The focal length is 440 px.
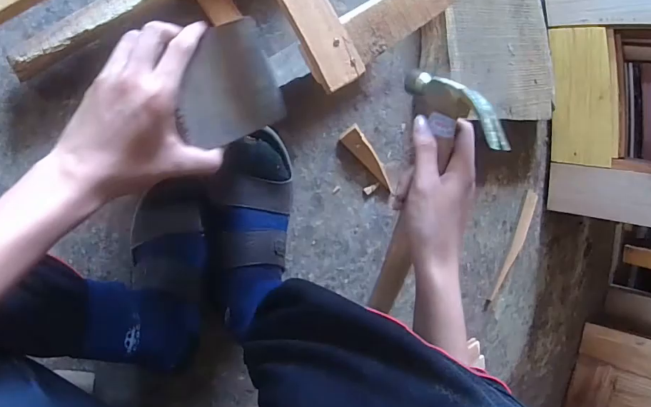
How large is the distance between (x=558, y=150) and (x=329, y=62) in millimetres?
664

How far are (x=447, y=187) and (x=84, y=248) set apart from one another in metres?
0.430

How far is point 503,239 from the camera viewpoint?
31.15 inches

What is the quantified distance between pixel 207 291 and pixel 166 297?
0.187ft

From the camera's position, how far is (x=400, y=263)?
1.502 feet

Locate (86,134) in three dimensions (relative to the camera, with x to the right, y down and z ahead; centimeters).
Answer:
(-16.5, -4.9, 27.1)

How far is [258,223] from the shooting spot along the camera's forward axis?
49.4 cm

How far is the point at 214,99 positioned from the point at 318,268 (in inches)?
13.72

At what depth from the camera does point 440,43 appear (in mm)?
622

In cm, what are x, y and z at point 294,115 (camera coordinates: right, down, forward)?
(-4.0, -11.8, 58.6)

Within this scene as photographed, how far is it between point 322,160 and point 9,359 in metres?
0.458

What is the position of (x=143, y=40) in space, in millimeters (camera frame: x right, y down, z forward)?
(-125, -118, 280)

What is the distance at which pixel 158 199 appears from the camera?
0.507 metres

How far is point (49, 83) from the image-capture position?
1.439 ft

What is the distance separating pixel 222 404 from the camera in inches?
22.71

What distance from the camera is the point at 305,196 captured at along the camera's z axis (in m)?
0.606

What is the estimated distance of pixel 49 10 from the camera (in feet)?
1.415
